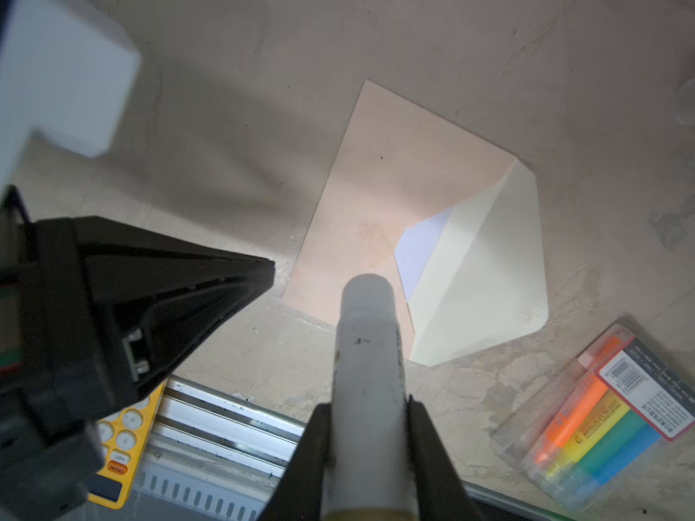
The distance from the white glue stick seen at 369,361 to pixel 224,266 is 8.9 cm.
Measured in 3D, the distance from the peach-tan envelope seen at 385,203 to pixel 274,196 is 8.0 cm.
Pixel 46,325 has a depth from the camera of 9.3 cm.
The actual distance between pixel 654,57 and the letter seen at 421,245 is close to 17.9 cm.
